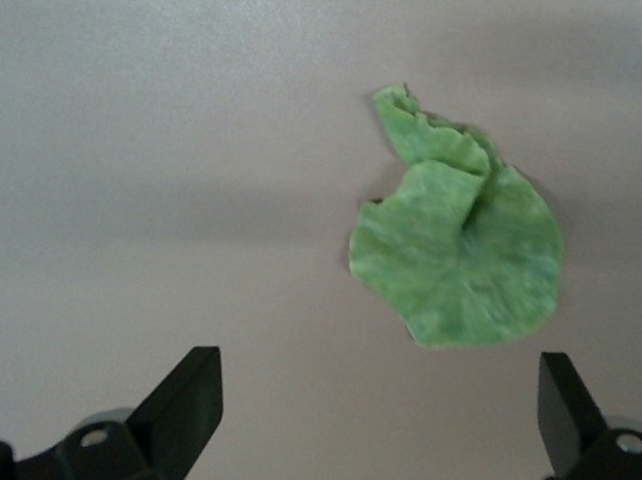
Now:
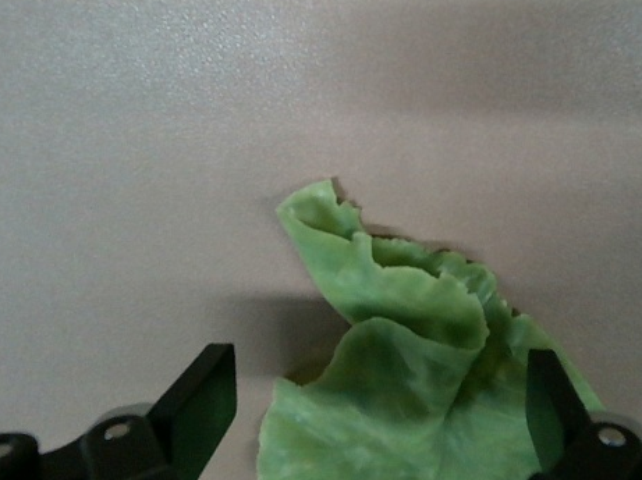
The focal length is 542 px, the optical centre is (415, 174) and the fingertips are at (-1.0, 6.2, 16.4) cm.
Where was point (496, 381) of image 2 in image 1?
[492, 205]
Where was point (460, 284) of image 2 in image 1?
[475, 143]
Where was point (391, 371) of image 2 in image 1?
[435, 192]
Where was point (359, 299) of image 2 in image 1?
[417, 152]
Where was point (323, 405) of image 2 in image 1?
[391, 218]
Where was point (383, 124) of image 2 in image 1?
[434, 52]
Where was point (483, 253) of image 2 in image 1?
[488, 130]
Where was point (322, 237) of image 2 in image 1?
[398, 113]
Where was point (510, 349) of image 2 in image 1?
[501, 186]
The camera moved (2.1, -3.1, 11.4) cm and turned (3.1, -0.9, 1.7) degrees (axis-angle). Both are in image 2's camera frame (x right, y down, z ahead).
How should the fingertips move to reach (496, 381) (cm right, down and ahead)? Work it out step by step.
Same point in image 1: (492, 205)
Lens distortion: small
Corrected for the turn = (492, 205) rotated by (-3.1, 0.9, -1.7) degrees = (502, 232)
Disparity in y = 232 - 381 = -149 px
Pixels from centre = 232 - 174 = 58 px
Depth = (focal length * move down - pixels from centre * move ahead) / disparity = (542 * (-3.1) - 58 * 11.4) / (-149) = (-1680.2 - 661.2) / (-149) = -2341.4 / (-149) = 15.7 cm
Right of the camera = (x - centre x) * depth / focal length = (496 - 415) * 15.7 / 542 = 2.3 cm
Down from the camera = (y - centre y) * depth / focal length = (381 - 174) * 15.7 / 542 = 6.0 cm
From the fingertips = (right, down, depth) - fingertips = (2.3, 6.0, 15.7) - (-1.0, 6.2, 16.4) = (3.3, -0.2, -0.7) cm
Is that point where the fingertips would close? maybe
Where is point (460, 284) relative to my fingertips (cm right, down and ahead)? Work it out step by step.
Same point in image 1: (475, 143)
Lens distortion: small
Corrected for the turn = (475, 143) rotated by (-3.1, 0.9, -1.7) degrees = (483, 170)
Disparity in y = 170 - 284 = -114 px
Pixels from centre = 170 - 174 = -4 px
Depth = (focal length * move down - pixels from centre * move ahead) / disparity = (542 * (-3.1) - (-4) * 11.4) / (-114) = (-1680.2 - (-45.6)) / (-114) = -1634.6 / (-114) = 14.3 cm
Right of the camera = (x - centre x) * depth / focal length = (460 - 415) * 14.3 / 542 = 1.2 cm
Down from the camera = (y - centre y) * depth / focal length = (284 - 174) * 14.3 / 542 = 2.9 cm
From the fingertips = (right, down, depth) - fingertips = (1.2, 2.9, 14.3) - (-1.0, 6.2, 16.4) = (2.2, -3.3, -2.1) cm
Is that point where the fingertips would close? no
